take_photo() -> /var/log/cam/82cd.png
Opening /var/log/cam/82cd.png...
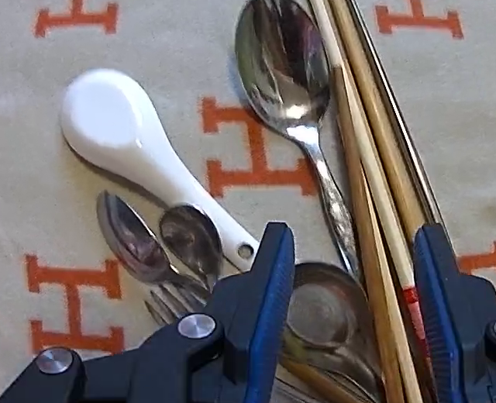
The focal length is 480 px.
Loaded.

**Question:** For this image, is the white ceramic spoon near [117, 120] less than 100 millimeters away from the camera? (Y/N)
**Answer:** N

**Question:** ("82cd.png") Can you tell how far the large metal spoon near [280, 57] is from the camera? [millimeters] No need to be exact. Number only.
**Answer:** 194

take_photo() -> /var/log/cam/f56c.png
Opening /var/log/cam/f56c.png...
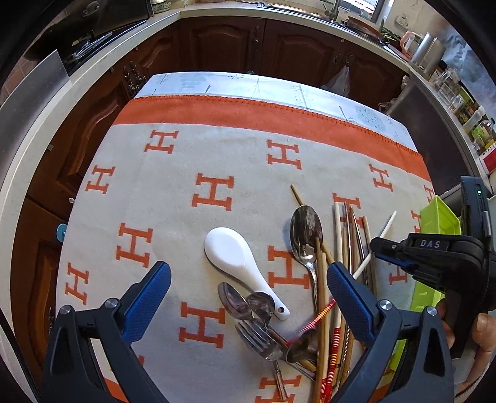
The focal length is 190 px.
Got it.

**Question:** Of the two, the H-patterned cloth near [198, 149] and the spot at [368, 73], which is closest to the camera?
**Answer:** H-patterned cloth near [198, 149]

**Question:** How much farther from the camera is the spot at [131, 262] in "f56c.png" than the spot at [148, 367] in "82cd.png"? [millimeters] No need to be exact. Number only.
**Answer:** 104

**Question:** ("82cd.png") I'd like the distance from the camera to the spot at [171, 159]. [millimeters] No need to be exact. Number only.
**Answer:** 194

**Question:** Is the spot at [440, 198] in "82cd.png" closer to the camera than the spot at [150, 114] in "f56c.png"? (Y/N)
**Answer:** Y

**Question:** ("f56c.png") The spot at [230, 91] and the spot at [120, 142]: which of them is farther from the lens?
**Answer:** spot at [230, 91]

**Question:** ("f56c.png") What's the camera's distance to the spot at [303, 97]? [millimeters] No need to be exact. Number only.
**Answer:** 321

